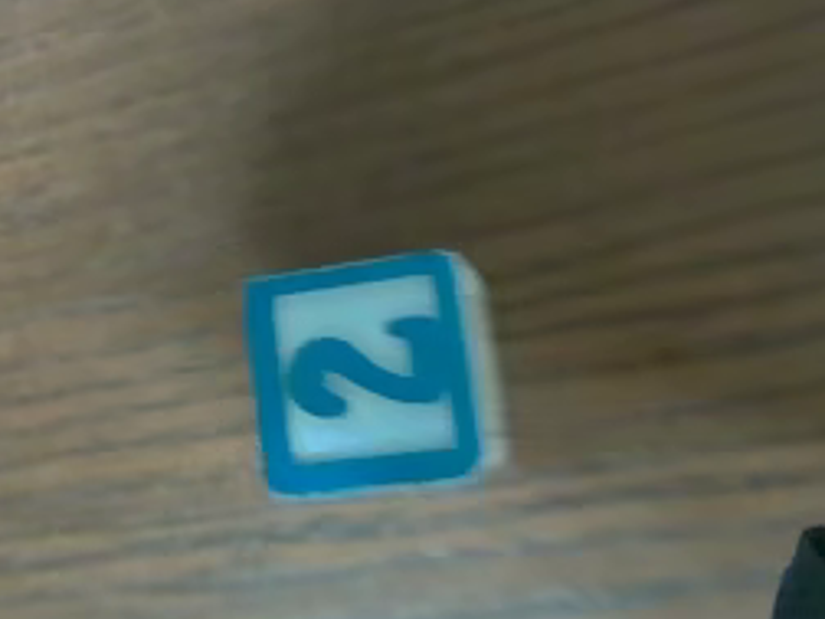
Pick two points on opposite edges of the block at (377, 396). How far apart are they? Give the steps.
Physical size ≈ 2.9 cm
Endpoints: (360, 263), (389, 490)
Size in pixels = √((389 − 360)² + (490 − 263)²) = 229 px
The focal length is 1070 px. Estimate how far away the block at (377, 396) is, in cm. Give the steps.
Depth = focal length × physical size ÷ size in pixels = 1070 × 2.9 ÷ 229 = 13.6 cm
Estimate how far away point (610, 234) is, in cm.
16.3
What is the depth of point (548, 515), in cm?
15.8
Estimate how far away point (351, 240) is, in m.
0.175
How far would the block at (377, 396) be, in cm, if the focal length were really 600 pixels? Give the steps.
Depth = focal length × physical size ÷ size in pixels = 600 × 2.9 ÷ 229 = 7.6 cm
